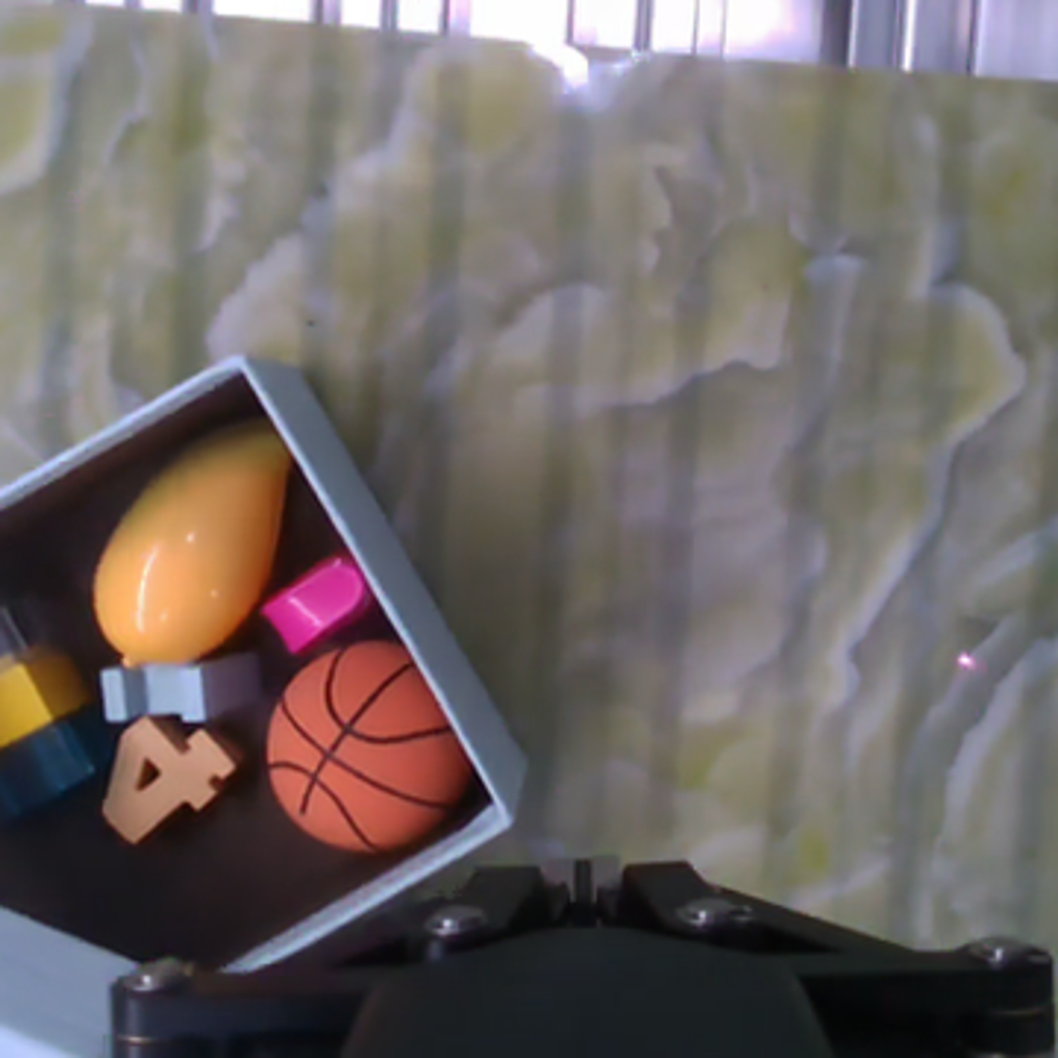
**Question:** Dragging the mouse pointer from the mango-like fruit at <183, 568> to the basketball in this image, which way would it move, right or left?
a) right
b) left
**Answer:** a

**Question:** Turning the image 90 degrees counterclockwise, in which half would the basketball land, bottom or top?
a) bottom
b) top
**Answer:** a

